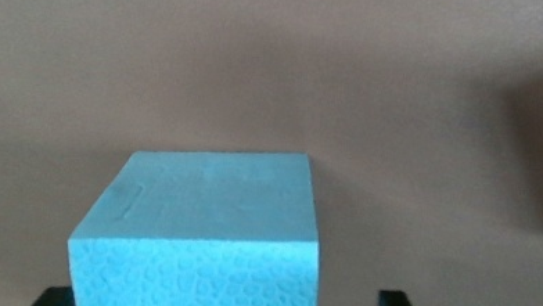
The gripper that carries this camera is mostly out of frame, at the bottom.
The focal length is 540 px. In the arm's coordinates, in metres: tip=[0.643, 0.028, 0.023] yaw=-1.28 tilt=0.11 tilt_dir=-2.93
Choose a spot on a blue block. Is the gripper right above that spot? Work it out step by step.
Blue block: pixel (194, 255)
Spot straight below the gripper: (231, 303)
Error right in the picture: about -0.006 m
Error up in the picture: about 0.033 m
Picture right, in the arm's axes = (cos(yaw), sin(yaw)) = (cos(-1.28), sin(-1.28)) = (0.287, -0.958)
Picture up, in the arm's axes = (-sin(yaw), cos(yaw)) = (0.958, 0.287)
Move = error right * picture right + error up * picture up = -0.006 * (0.287, -0.958) + 0.033 * (0.958, 0.287) = (0.030, 0.015) m
Target = tip + move = (0.643, 0.028) + (0.030, 0.015) = (0.673, 0.043) m
Distance to move = sqrt(0.030^2 + 0.015^2) = 0.034 m
Lined up (within 0.02 m)? 0.034 >= 0.02, so no
